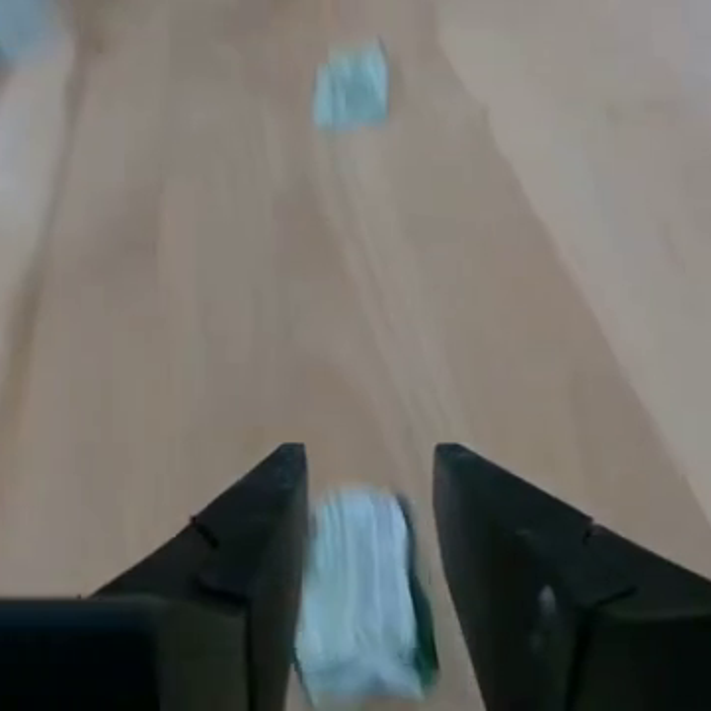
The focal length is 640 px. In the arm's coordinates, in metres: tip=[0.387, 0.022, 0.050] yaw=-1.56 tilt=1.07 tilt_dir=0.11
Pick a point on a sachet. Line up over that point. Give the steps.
Sachet: at (360, 595)
Going straight down, the gripper lands at: (391, 594)
Offset right in the image ≈ -0.007 m
Offset up in the image ≈ 0.000 m
Image right, in the arm's axes = (cos(yaw), sin(yaw)) = (cos(-1.56), sin(-1.56)) = (0.011, -1.000)
Image up, in the arm's axes = (-sin(yaw), cos(yaw)) = (1.000, 0.011)
Move = offset right × image right + offset up × image up = -0.007 × (0.011, -1.000) + 0.000 × (1.000, 0.011) = (0.000, 0.007) m
Goal = tip + move = (0.387, 0.022) + (0.000, 0.007) = (0.387, 0.029) m
Length of the move = √(0.000² + 0.007²) = 0.007 m
Lined up before moving (within 0.02 m)? 0.007 < 0.02, so yes
